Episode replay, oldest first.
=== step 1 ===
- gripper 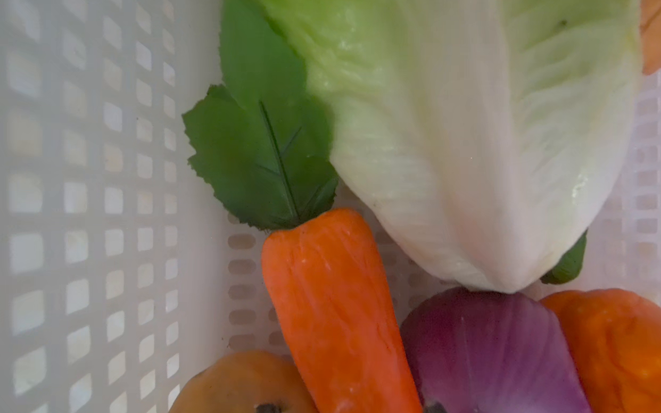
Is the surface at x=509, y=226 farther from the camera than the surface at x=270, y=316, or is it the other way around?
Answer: the surface at x=270, y=316
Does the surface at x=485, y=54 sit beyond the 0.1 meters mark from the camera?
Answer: no
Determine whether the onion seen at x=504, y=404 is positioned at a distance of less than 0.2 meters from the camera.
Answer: yes
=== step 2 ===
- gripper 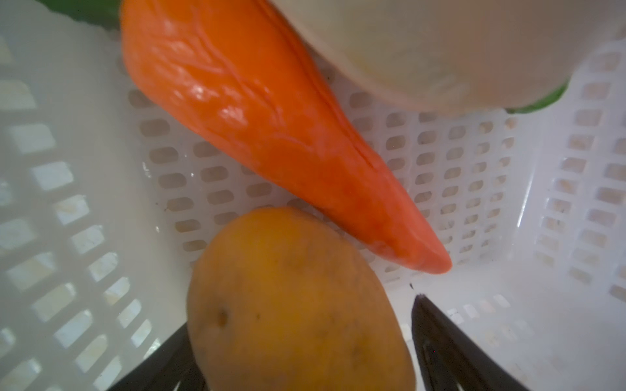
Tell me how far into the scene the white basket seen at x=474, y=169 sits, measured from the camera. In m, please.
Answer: roughly 0.119 meters
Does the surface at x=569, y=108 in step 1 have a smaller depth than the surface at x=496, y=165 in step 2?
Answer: yes
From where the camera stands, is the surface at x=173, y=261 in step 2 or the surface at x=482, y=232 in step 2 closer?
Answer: the surface at x=173, y=261 in step 2
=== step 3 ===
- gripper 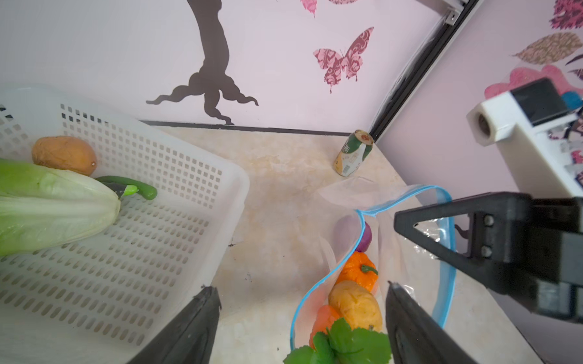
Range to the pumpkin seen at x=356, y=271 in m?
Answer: roughly 0.372 meters
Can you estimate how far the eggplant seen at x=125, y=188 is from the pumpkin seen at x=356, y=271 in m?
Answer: roughly 0.391 meters
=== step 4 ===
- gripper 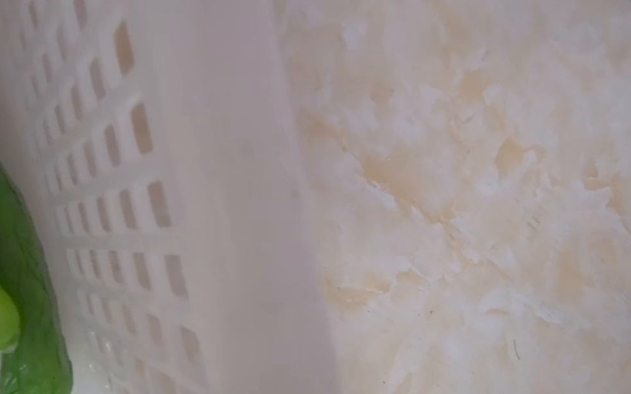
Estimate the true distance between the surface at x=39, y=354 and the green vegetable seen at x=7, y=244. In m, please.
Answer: roughly 0.028 meters
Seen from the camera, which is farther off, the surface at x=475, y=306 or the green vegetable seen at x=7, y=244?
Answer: the surface at x=475, y=306
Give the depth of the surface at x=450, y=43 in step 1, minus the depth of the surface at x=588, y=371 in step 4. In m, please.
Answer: -0.187 meters
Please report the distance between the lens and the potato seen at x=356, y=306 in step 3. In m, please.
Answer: roughly 0.283 meters
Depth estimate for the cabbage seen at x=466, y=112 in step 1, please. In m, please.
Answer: roughly 0.081 meters
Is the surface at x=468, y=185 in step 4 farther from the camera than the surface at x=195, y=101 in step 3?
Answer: no
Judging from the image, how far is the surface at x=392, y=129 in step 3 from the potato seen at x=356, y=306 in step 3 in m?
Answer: roughly 0.686 meters
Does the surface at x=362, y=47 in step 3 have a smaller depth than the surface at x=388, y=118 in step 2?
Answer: no
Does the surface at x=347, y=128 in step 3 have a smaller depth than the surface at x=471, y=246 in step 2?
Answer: no
